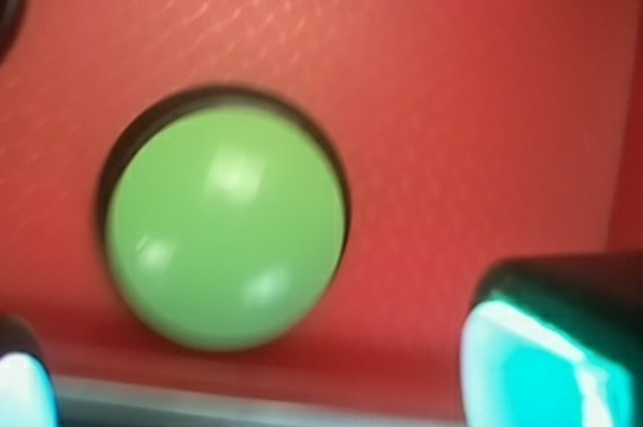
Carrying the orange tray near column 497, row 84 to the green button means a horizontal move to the left in the frame.
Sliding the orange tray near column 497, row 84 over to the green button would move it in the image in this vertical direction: down.
